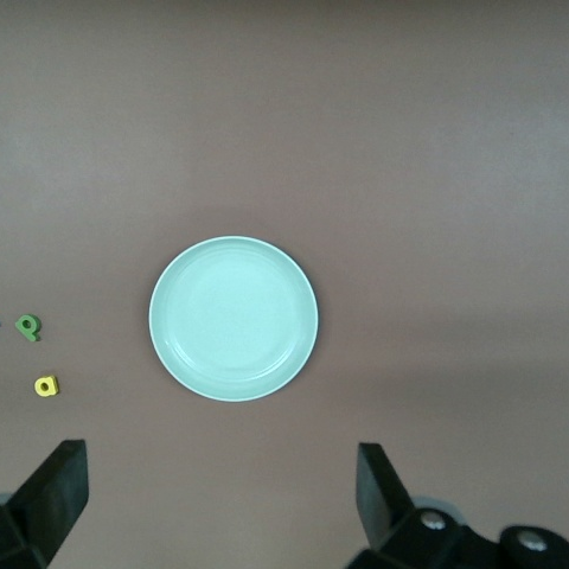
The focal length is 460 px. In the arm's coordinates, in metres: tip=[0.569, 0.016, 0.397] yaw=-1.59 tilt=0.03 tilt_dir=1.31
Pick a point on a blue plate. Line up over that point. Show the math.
Blue plate: at (234, 302)
Spot straight below the gripper: (253, 299)
Error right in the image ≈ -0.023 m
Error up in the image ≈ -0.003 m
Image right, in the arm's axes = (cos(yaw), sin(yaw)) = (cos(-1.59), sin(-1.59)) = (-0.019, -1.000)
Image up, in the arm's axes = (-sin(yaw), cos(yaw)) = (1.000, -0.019)
Move = error right * image right + error up * image up = -0.023 * (-0.019, -1.000) + (-0.003) * (1.000, -0.019) = (-0.003, 0.023) m
Goal = tip + move = (0.569, 0.016) + (-0.003, 0.023) = (0.566, 0.039) m
Distance to move = sqrt((-0.003)^2 + 0.023^2) = 0.023 m
Already lined up (within 0.02 m)? 0.023 >= 0.02, so no
